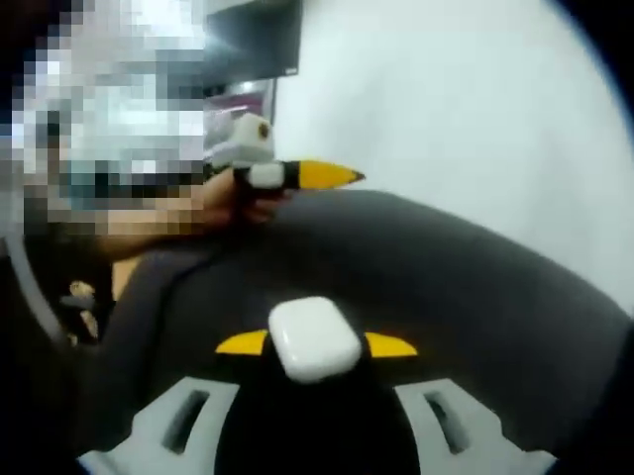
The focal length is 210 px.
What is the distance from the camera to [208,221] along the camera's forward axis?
0.237m

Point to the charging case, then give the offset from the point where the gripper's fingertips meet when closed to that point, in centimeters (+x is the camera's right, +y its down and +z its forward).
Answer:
(314, 338), offset (-1.3, -0.7, -3.5)

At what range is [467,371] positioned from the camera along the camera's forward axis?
3.37 inches

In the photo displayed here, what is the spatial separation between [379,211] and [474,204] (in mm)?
288

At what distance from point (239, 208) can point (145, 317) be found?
0.176m

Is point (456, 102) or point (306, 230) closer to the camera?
point (306, 230)

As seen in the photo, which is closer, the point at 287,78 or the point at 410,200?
the point at 410,200

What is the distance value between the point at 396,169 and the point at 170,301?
760 mm

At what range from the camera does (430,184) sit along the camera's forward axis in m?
0.580

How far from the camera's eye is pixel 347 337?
9.4cm

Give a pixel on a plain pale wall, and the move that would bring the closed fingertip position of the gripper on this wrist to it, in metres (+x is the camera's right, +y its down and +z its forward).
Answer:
[466,109], offset (0.404, -0.416, 0.262)

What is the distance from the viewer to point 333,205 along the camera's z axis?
0.481m

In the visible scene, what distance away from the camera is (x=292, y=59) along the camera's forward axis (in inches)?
17.35

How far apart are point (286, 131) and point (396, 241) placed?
67.58 inches

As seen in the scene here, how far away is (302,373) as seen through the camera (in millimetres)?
77

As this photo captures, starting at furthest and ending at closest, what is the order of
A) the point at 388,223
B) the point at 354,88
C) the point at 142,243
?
the point at 354,88, the point at 388,223, the point at 142,243

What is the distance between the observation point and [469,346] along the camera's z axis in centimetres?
10.4

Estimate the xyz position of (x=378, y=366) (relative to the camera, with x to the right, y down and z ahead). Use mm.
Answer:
(26, 54, 73)

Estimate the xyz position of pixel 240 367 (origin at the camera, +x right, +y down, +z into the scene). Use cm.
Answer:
(-3.2, 5.4, 7.0)

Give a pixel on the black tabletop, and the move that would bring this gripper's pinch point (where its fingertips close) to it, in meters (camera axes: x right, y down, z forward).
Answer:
(475,297), offset (0.146, 0.003, 0.030)
